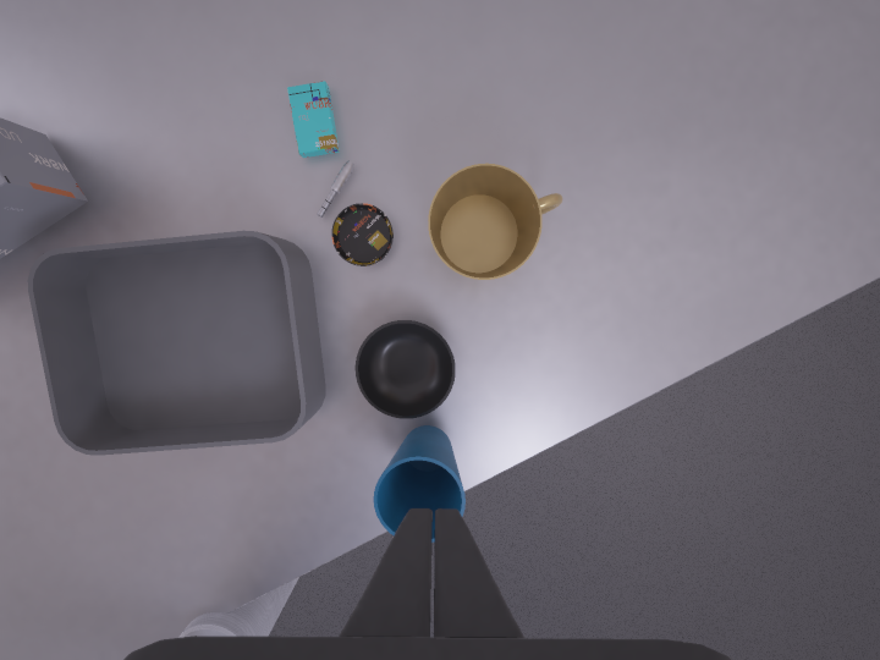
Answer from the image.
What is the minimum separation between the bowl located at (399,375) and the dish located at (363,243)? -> roughly 0.062 m
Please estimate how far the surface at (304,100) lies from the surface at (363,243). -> roughly 0.145 m
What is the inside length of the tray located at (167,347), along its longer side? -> roughly 0.236 m
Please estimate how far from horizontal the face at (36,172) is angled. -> roughly 90°
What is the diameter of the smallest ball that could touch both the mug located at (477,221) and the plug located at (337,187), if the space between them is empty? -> roughly 0.101 m
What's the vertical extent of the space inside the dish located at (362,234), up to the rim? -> roughly 0.009 m
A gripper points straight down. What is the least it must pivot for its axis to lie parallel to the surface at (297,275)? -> roughly 0°
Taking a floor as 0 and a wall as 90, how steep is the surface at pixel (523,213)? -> roughly 84°
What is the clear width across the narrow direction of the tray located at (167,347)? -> roughly 0.188 m
